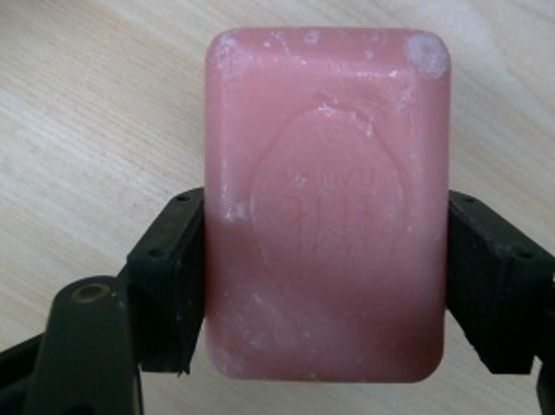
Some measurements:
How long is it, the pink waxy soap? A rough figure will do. ~7 cm
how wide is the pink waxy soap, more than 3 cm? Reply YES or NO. YES
